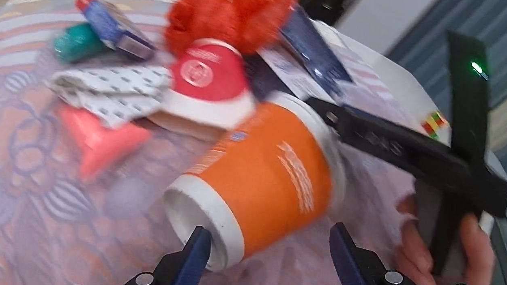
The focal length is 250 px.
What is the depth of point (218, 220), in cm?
11.3
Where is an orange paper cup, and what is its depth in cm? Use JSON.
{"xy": [272, 174], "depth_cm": 13.4}
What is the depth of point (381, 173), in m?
0.301
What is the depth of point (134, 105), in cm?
14.3
